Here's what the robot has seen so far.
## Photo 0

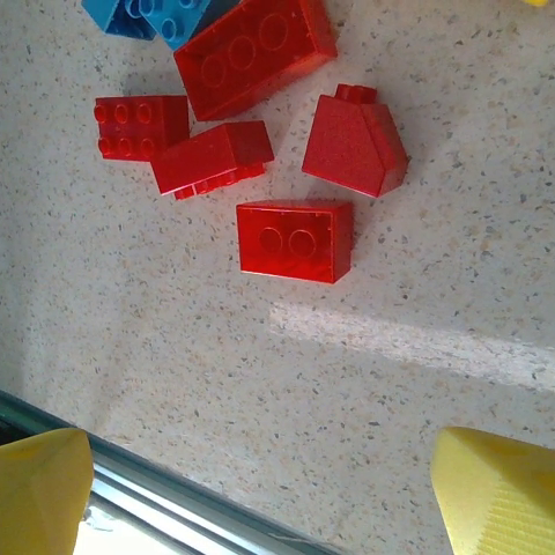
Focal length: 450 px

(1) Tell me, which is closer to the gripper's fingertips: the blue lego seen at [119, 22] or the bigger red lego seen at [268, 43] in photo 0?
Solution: the bigger red lego
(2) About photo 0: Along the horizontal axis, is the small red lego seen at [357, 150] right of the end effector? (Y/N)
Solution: Y
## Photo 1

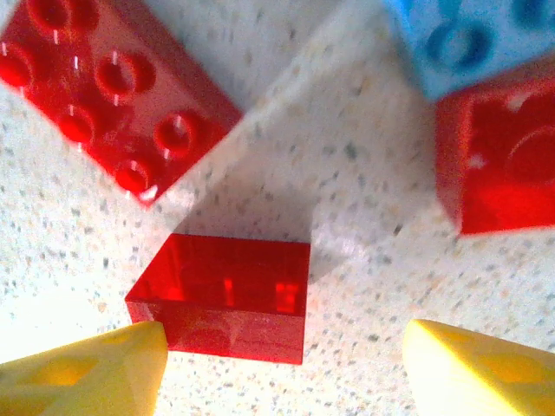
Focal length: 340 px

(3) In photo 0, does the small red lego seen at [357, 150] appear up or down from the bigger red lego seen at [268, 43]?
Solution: down
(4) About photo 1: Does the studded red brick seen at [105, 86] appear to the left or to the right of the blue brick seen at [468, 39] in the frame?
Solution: left
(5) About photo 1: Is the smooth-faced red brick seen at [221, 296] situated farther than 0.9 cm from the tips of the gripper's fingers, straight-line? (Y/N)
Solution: Y
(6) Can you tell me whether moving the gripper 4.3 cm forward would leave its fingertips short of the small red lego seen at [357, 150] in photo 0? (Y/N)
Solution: Y
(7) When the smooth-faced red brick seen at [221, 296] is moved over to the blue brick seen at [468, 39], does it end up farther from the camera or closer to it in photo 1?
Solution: closer
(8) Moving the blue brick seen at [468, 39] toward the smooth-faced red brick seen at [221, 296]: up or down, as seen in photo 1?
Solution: down
